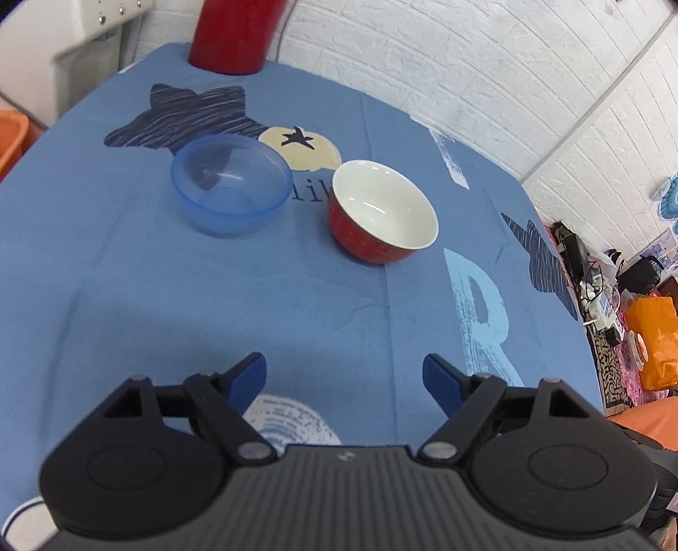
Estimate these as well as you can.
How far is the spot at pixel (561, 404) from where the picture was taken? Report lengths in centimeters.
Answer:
~7.6 cm
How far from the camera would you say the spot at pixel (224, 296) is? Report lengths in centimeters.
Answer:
~22.3 cm
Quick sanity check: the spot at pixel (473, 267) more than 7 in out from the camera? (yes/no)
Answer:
yes
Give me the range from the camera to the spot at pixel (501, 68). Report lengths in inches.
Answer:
~19.1 in
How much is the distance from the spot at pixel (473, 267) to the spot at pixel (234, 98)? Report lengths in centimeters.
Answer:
~39.8 cm
